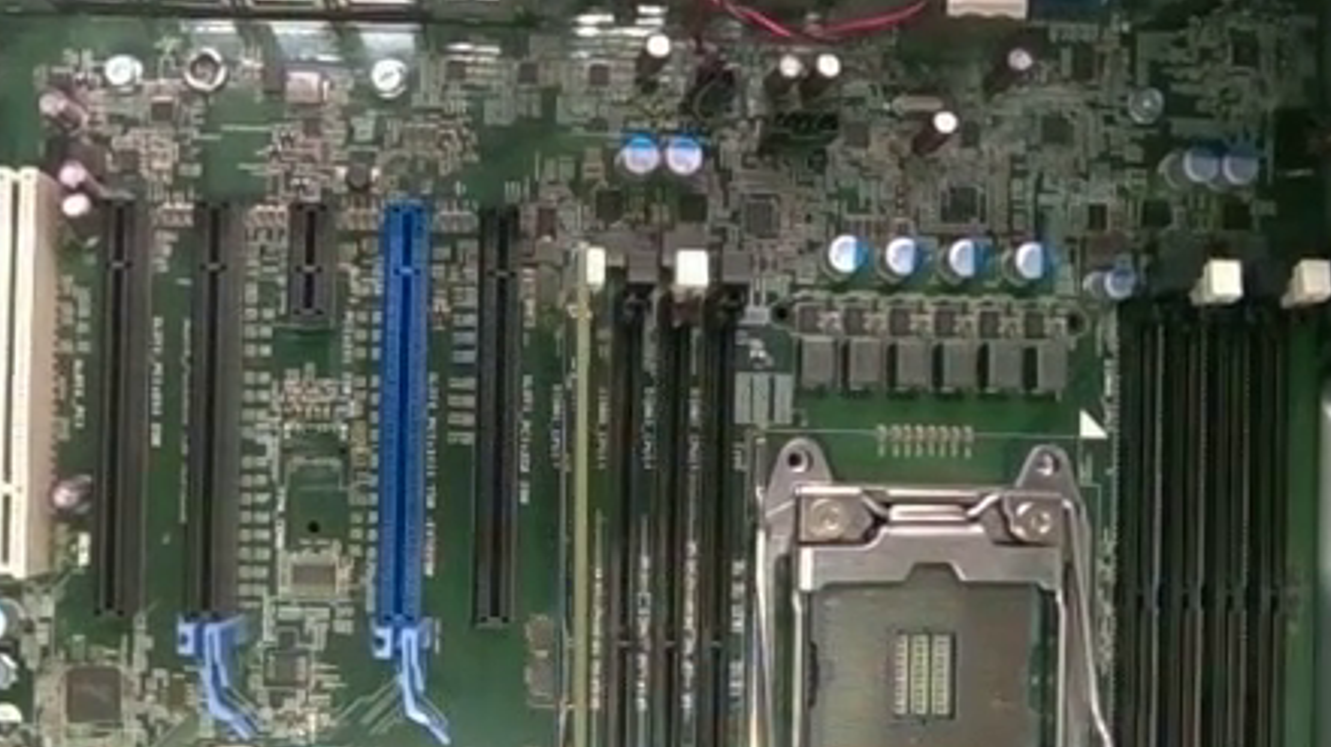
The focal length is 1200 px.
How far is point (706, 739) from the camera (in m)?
0.262
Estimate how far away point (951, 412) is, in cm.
26.5
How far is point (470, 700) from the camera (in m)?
0.262
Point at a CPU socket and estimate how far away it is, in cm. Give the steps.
Position in the image: (924, 697)
Edge pixels: (748, 672), (1096, 672)
Apparent size = 1096 - 748 = 348 px
Real size ≈ 7.9 cm
Distance from the camera = focal length × real size / apparent size = 1200 × 7.9 / 348 = 27.2 cm
